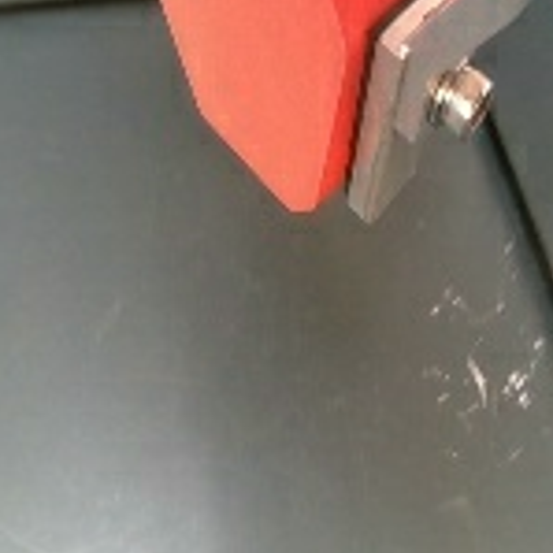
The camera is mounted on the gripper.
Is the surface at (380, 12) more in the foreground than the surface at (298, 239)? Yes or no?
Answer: Yes
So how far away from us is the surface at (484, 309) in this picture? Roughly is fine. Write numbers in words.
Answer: Twenty-four centimetres
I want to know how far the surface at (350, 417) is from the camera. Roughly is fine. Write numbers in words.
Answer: Twenty-two centimetres
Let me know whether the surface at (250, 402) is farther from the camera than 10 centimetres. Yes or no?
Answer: Yes
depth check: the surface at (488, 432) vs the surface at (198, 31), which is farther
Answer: The surface at (488, 432)
